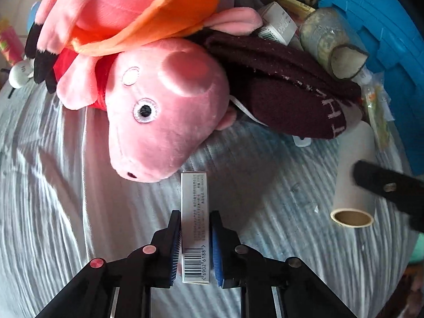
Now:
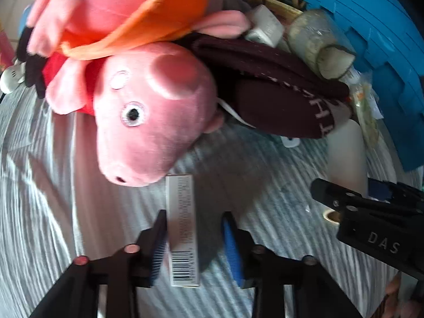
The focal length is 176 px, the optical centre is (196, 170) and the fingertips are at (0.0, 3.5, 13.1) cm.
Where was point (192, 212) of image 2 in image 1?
[205, 210]
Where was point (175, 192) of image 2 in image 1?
[189, 189]
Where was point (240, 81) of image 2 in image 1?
[253, 78]
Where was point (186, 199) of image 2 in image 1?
[200, 197]
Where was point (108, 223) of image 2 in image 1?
[117, 217]
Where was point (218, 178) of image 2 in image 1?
[229, 176]
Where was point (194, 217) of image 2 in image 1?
[207, 215]
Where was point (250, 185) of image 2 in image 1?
[260, 184]
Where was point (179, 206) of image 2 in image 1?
[194, 204]
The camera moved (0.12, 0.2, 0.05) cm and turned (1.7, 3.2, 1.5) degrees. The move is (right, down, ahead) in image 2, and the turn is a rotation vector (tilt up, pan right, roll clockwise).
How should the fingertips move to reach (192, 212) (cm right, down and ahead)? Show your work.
In image 1: (205, 210)
Lens distortion: small
Corrected for the turn = (205, 210) rotated by (-1.7, -3.2, -1.5) degrees = (196, 215)
Disparity in x = 196 - 192 = 4 px, too small to triangulate
Depth by eye ≈ 11.2 cm
Right of the camera = (x - centre x) · depth / focal length = (192 - 196) · 11.2 / 176 = -0.3 cm
Down from the camera = (y - centre y) · depth / focal length = (212 - 170) · 11.2 / 176 = 2.7 cm
From the fingertips = (right, down, depth) - fingertips = (-0.3, 2.7, 11.2) - (0.0, 3.5, 13.1) = (-0.3, -0.8, -1.9) cm
If I closed now, would that point be between the fingertips? maybe
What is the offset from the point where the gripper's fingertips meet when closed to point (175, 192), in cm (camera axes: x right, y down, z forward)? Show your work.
In image 1: (189, 189)
Lens distortion: small
Corrected for the turn = (189, 189) rotated by (-1.7, -3.2, -1.5) degrees = (180, 195)
Disparity in x = 180 - 175 = 5 px, too small to triangulate
Depth by eye ≈ 11.6 cm
Right of the camera = (x - centre x) · depth / focal length = (175 - 196) · 11.6 / 176 = -1.4 cm
Down from the camera = (y - centre y) · depth / focal length = (192 - 170) · 11.6 / 176 = 1.4 cm
From the fingertips = (right, down, depth) - fingertips = (-1.4, 1.4, 11.6) - (0.0, 3.5, 13.1) = (-1.4, -2.1, -1.5) cm
If I closed now, would that point be between the fingertips? no
